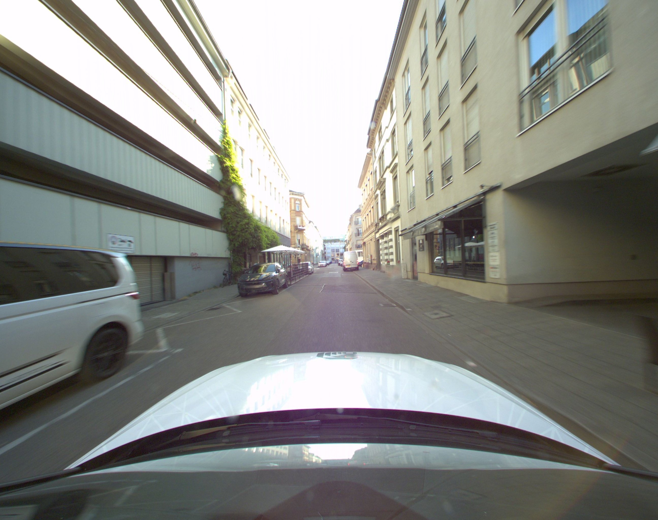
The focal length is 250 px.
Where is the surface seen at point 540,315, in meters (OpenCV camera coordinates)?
(4.50, 1.21, 5.35)

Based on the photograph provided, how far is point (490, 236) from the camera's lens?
23.1 ft

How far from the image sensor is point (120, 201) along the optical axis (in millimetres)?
10884

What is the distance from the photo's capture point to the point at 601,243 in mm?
6502

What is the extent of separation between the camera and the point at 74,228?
22.3ft

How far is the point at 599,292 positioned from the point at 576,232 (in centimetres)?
166

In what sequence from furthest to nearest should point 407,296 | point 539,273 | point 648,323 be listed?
point 407,296 → point 539,273 → point 648,323

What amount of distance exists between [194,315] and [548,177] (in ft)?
34.6

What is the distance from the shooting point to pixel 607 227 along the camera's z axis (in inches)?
255

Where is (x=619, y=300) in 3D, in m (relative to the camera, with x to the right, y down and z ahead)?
(6.77, 0.98, 5.84)

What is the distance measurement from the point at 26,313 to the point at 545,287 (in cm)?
968

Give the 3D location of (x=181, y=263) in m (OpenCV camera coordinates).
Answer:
(-7.22, 0.25, 11.70)

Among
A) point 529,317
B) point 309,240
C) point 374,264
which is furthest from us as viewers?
point 309,240

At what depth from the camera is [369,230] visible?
3238cm

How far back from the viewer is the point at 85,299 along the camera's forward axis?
3273mm

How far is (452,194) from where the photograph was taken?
930 centimetres

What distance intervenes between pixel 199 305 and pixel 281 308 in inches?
160

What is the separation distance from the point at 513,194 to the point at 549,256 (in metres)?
1.89

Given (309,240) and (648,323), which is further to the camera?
(309,240)

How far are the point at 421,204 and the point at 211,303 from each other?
36.1 feet

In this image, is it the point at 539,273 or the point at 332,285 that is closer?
the point at 539,273

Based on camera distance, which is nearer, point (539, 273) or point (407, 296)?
point (539, 273)

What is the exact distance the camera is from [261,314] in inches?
299
